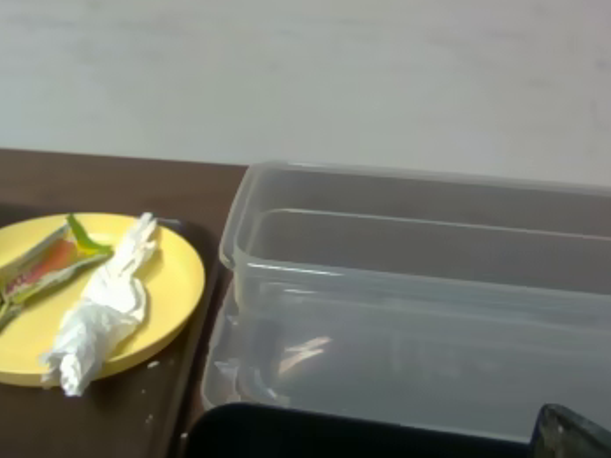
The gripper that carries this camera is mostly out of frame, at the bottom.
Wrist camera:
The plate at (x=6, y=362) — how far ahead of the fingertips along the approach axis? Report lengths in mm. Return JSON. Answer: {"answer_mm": 207}
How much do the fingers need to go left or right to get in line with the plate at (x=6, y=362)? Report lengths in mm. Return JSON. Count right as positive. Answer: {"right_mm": -142}
